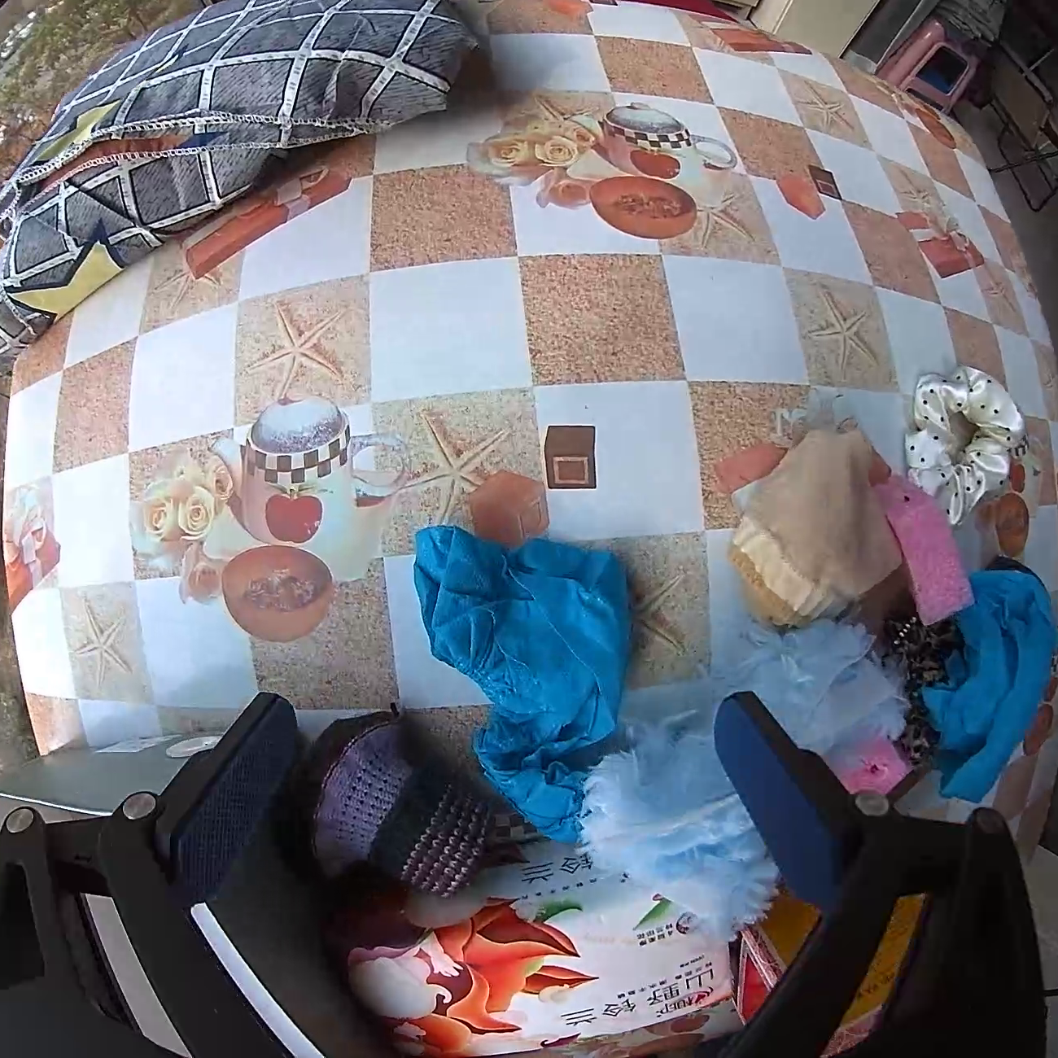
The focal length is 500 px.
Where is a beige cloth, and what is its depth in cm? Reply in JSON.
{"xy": [810, 530], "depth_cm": 15.0}
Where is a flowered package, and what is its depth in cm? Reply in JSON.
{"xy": [542, 969], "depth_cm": 13.4}
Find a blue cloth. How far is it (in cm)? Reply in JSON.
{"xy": [534, 644], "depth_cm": 17.2}
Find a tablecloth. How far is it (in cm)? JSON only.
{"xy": [591, 326], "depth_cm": 19.3}
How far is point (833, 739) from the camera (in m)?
0.138
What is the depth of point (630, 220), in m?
0.191
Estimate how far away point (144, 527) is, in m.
0.195
